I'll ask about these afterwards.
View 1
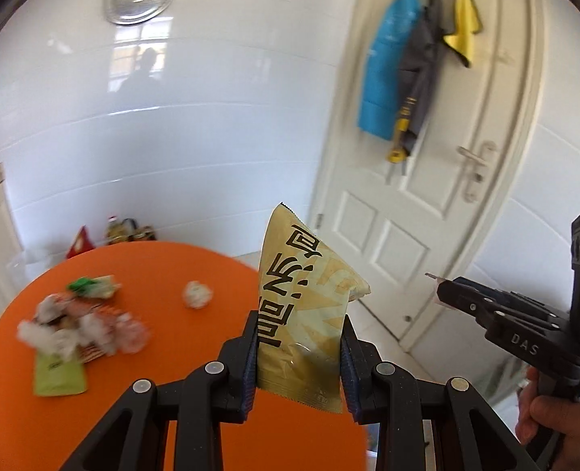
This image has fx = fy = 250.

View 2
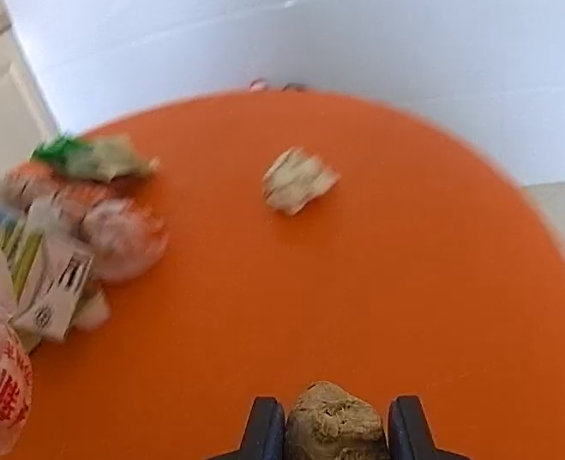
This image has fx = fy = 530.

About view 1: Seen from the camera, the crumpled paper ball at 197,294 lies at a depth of 36.0 centimetres.
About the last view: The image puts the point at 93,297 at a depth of 25.9 centimetres.
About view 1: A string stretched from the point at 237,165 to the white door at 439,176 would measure 92.5 centimetres.
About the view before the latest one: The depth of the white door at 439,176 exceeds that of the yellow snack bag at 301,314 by 76.9 centimetres.
